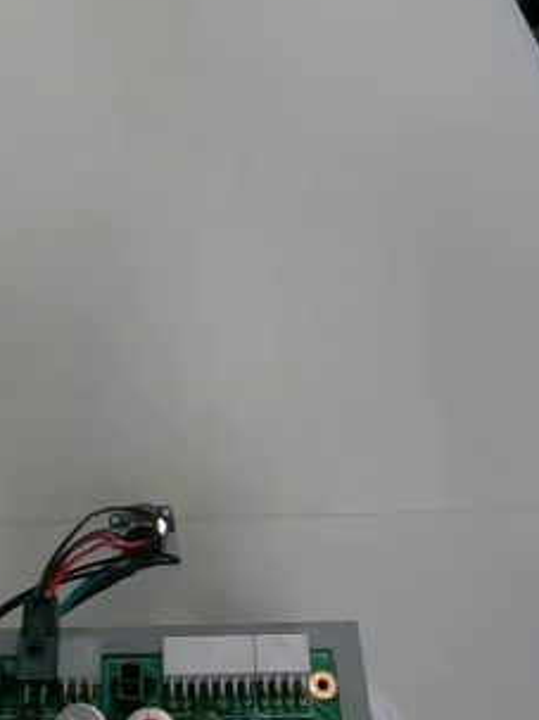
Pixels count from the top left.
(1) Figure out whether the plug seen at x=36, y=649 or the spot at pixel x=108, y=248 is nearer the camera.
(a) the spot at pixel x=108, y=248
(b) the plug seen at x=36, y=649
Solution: b
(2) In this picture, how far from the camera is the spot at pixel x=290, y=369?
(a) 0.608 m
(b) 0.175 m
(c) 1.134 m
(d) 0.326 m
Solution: a
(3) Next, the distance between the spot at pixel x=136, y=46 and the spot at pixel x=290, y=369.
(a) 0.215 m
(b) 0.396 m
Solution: b
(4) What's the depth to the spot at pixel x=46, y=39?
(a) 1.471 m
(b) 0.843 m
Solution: b
